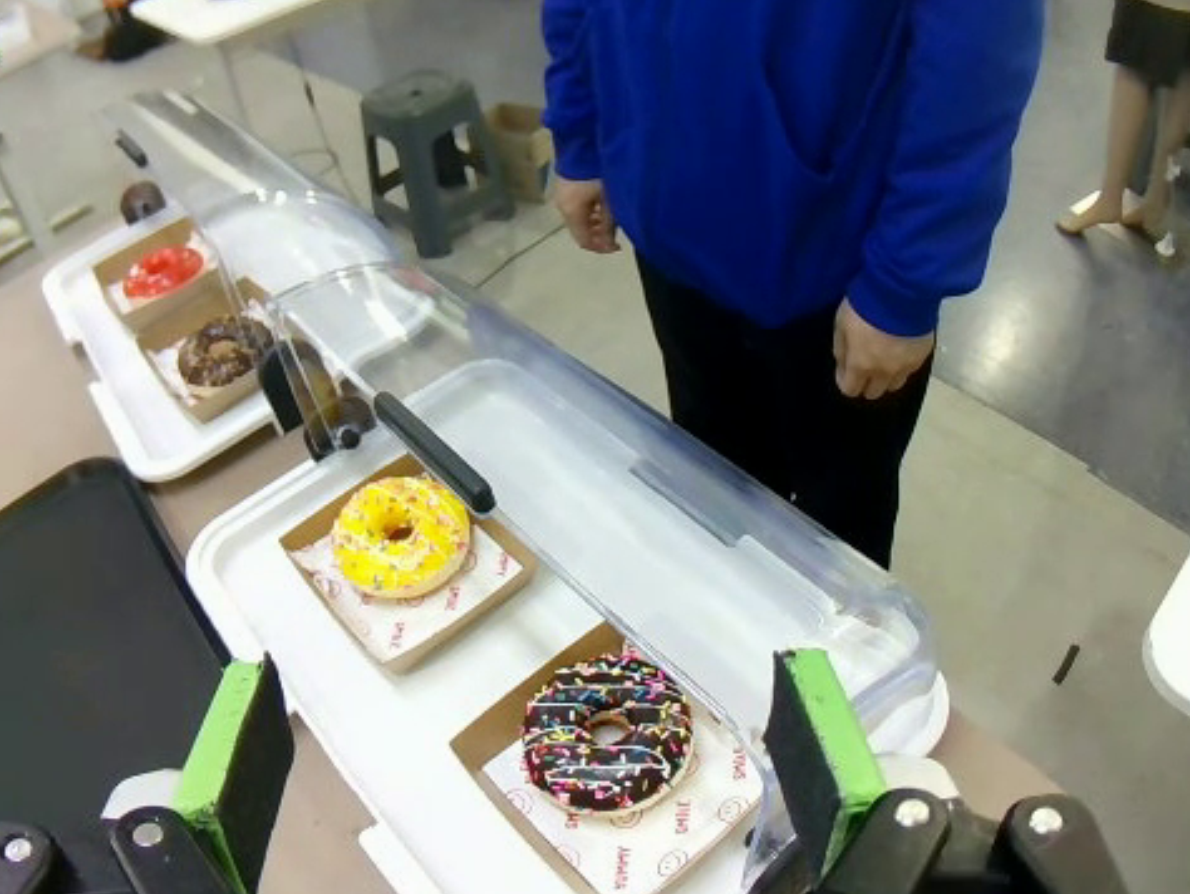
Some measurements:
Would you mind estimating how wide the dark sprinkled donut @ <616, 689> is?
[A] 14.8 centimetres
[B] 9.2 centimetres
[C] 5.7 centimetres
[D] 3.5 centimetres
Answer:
B
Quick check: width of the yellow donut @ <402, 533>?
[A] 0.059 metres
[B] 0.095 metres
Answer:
B
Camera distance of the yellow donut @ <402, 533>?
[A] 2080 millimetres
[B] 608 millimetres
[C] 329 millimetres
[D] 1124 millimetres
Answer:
B
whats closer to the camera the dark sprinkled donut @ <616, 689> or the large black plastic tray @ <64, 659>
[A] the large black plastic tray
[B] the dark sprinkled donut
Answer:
B
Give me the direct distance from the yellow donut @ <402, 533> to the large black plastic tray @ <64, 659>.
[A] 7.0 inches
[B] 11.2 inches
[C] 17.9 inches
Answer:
B
